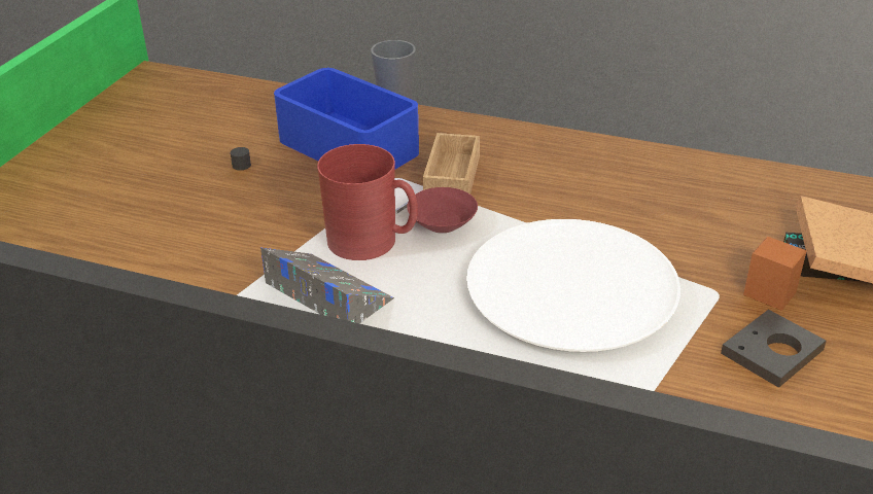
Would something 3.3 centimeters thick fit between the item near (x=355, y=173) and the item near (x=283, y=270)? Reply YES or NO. NO
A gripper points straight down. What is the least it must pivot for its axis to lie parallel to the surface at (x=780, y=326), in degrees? 90
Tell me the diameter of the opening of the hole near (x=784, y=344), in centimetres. 3.6
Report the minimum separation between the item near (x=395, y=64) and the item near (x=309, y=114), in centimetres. 3.2
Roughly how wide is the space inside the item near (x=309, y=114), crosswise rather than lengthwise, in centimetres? 10.0
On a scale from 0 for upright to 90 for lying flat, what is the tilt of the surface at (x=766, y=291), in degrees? 0
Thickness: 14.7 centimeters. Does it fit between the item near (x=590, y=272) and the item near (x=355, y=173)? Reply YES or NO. NO
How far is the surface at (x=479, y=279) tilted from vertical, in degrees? 63
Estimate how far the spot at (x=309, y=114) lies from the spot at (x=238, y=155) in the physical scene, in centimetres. 11.6
